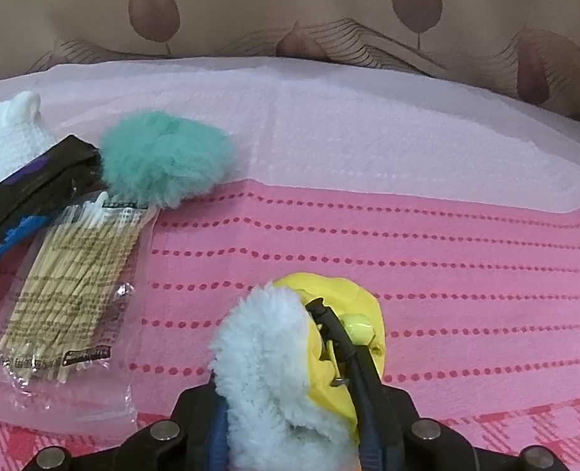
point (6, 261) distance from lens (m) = 0.152
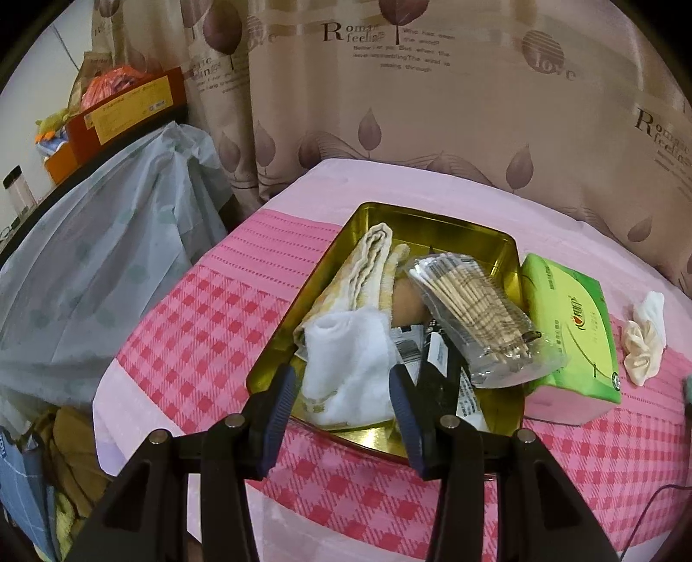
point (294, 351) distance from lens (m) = 0.213
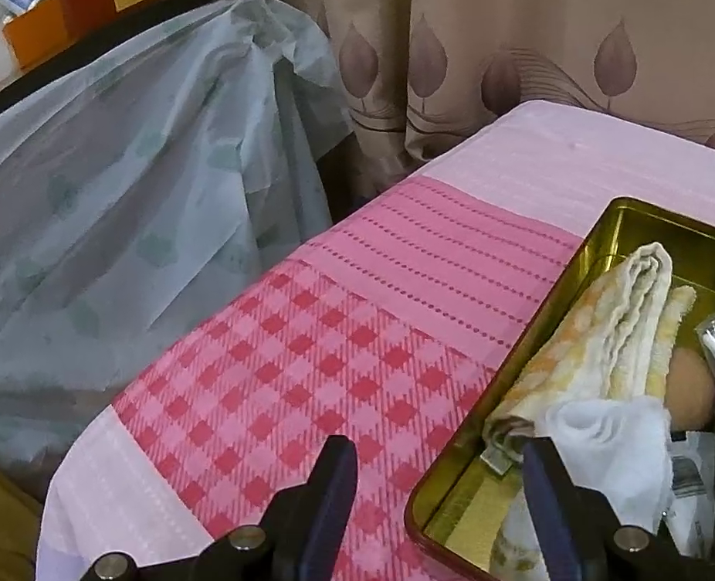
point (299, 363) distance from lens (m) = 0.268
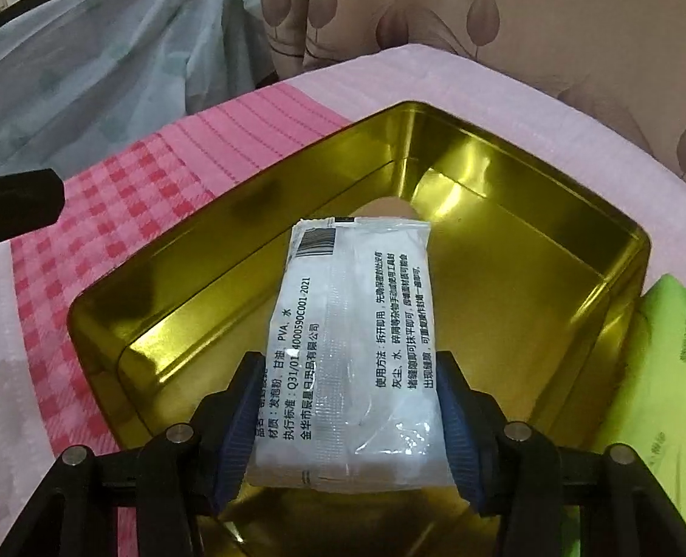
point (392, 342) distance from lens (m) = 0.111
